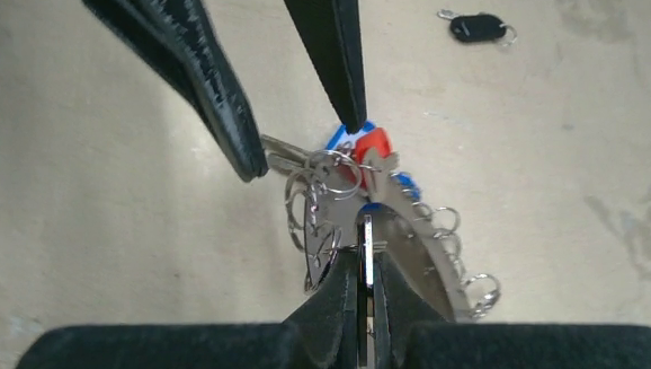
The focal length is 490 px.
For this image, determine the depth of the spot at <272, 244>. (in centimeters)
25.7
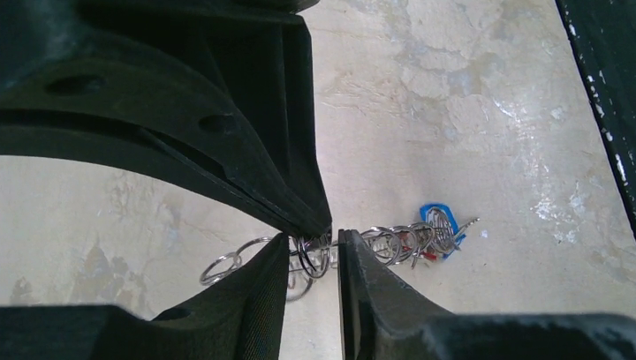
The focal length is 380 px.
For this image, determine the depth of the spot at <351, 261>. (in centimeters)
11.4
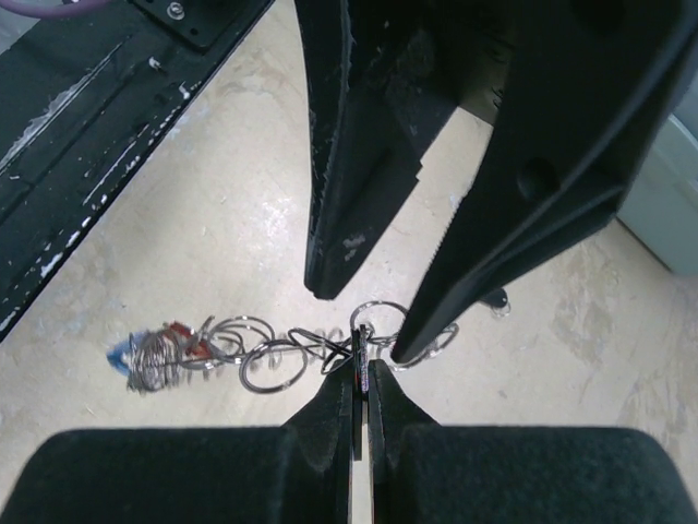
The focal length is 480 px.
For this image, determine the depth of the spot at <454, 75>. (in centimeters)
14.0
